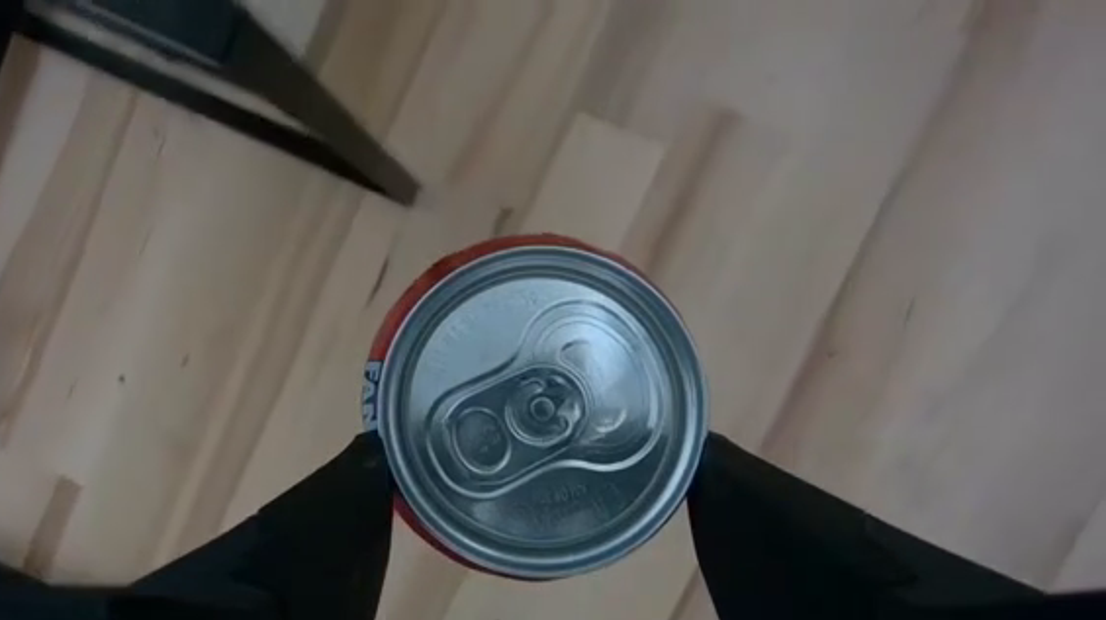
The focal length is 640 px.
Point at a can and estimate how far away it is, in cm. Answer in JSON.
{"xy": [533, 390], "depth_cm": 10.4}
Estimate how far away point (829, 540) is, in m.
0.07
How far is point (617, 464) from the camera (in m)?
0.10
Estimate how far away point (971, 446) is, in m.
0.27
